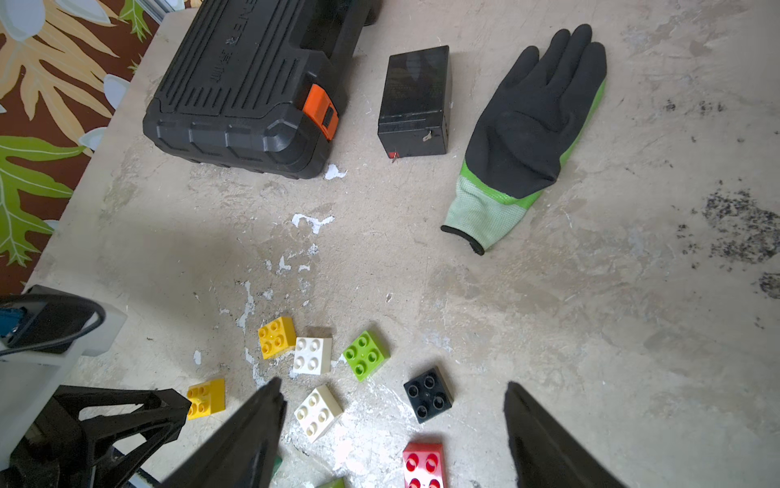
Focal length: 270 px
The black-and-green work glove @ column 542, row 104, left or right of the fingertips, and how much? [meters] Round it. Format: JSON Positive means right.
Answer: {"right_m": 0.15}
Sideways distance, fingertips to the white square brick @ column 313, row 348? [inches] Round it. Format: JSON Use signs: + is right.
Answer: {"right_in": -3}
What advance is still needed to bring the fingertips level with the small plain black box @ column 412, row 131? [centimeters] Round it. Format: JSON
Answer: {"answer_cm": 24}
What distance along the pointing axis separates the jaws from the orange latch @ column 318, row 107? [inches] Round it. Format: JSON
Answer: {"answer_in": 11}
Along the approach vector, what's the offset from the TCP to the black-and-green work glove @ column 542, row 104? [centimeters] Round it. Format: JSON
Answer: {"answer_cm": 24}
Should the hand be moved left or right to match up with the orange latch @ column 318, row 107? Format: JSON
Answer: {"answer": "left"}
